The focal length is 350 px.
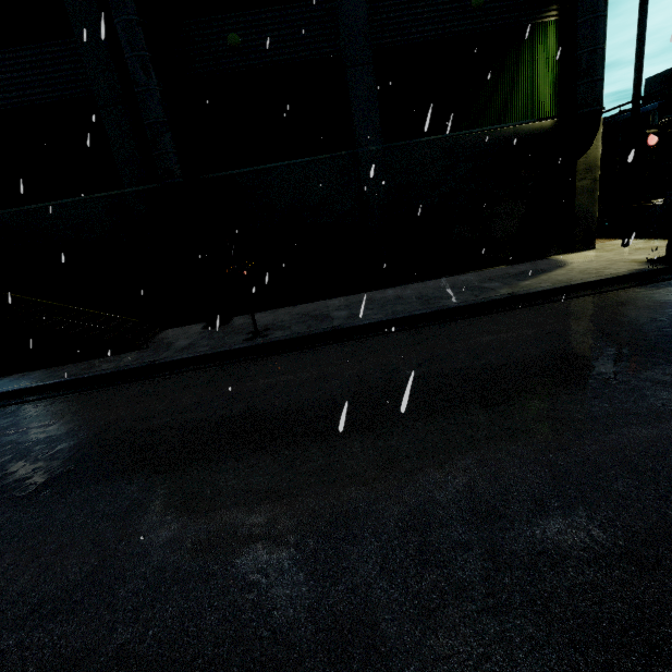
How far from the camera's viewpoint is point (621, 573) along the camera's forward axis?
2799mm

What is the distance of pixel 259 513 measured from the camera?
13.2 feet

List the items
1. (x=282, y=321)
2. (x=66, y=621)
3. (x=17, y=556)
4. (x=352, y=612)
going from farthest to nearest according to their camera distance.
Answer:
(x=282, y=321) → (x=17, y=556) → (x=66, y=621) → (x=352, y=612)

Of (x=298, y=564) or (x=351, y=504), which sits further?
(x=351, y=504)

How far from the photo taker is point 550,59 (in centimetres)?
1197

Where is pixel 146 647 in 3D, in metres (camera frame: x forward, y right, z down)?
(2.85, -1.54, 2.53)

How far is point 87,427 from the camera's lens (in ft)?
22.6

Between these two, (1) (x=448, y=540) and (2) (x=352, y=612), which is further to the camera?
(1) (x=448, y=540)

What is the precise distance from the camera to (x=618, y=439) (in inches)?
165

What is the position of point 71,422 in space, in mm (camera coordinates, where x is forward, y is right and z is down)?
(7258, -5545, 1801)

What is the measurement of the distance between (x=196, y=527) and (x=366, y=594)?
2.09 m

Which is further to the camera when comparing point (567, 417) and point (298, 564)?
point (567, 417)

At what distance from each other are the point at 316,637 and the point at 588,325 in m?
7.83

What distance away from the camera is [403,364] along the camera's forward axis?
723cm

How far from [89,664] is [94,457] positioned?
144 inches

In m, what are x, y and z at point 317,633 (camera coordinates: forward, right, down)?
(2.74, -0.15, 2.32)

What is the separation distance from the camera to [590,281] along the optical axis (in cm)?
973

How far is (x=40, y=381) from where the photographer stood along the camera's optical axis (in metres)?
9.35

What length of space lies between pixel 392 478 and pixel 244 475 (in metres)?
1.98

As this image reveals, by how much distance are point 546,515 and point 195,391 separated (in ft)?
22.1

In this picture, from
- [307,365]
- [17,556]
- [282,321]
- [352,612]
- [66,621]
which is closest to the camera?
[352,612]

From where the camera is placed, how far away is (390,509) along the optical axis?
148 inches

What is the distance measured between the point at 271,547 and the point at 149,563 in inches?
50.8
